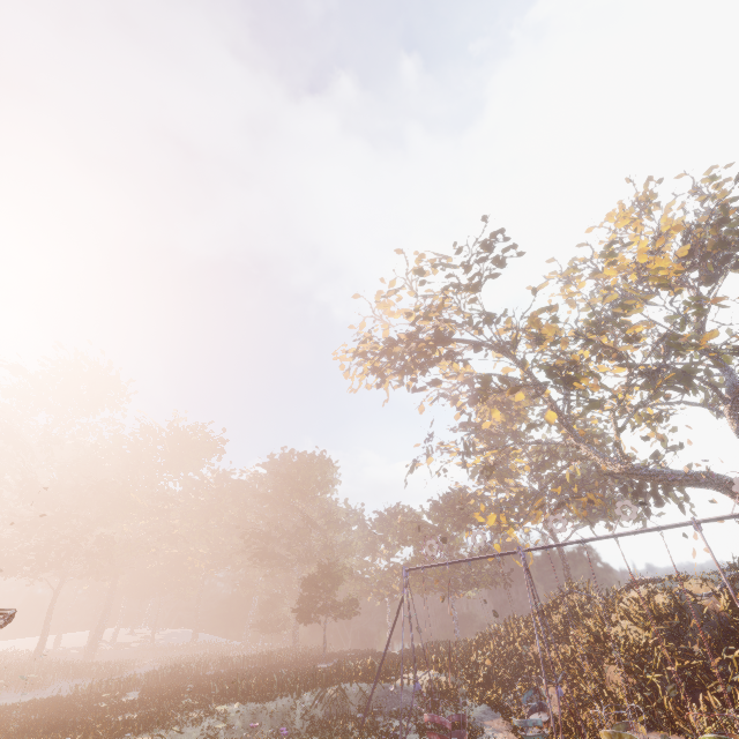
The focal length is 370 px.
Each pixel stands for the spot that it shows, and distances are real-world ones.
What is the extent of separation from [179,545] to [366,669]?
166ft

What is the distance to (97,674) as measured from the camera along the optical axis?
38781 millimetres

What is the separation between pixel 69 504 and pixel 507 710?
60286 mm

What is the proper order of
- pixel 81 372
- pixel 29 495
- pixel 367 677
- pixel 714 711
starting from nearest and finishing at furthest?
pixel 714 711, pixel 367 677, pixel 29 495, pixel 81 372

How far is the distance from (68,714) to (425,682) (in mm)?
18970

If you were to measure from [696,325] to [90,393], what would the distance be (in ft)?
237

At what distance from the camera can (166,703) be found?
19.7 meters

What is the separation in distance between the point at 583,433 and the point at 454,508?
125ft

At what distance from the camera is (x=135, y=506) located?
49.8 meters

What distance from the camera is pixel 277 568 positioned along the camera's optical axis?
57844 millimetres

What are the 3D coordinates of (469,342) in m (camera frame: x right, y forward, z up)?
(7.13, 26.36, 1.94)

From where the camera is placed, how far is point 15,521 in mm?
46000

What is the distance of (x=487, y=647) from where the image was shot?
2711cm

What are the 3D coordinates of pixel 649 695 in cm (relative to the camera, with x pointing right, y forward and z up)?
(1146, 1512, -1335)

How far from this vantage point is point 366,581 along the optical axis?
56781 mm

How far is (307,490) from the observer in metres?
58.4

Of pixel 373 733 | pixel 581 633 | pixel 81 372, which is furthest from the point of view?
pixel 81 372

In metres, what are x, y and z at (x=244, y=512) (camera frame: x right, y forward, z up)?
(-25.51, 75.25, -29.04)

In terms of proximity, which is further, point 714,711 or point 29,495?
point 29,495

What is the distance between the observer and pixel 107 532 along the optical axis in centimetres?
6222

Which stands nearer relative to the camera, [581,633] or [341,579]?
[581,633]

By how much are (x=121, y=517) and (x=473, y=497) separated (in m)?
47.9
